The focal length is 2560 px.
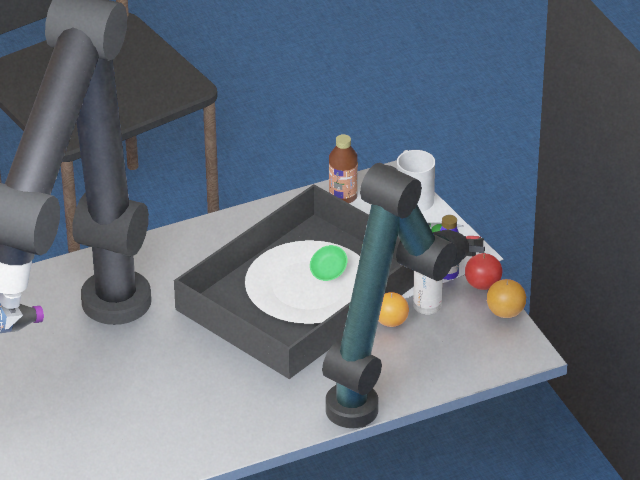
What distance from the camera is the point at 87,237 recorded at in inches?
189.96

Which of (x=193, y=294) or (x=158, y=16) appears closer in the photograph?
(x=193, y=294)

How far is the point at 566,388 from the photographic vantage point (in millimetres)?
5714

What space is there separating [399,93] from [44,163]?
242.3 centimetres

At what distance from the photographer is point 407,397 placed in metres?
4.77

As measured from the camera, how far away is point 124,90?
5.90 m

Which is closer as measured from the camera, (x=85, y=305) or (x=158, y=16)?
(x=85, y=305)

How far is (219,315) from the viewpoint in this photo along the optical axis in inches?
191.50

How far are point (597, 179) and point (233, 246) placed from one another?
2.610 feet

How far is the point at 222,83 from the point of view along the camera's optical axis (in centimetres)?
670.4

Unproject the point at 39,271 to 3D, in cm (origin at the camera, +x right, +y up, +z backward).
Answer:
(-55.3, -6.2, -505.6)

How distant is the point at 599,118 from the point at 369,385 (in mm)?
869

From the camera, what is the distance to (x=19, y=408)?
4.75 meters

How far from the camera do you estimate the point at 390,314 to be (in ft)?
16.01

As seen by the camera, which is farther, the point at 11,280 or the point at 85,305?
the point at 85,305

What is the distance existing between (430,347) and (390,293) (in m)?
0.13

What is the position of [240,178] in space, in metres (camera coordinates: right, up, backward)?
(-0.198, 0.153, -6.391)
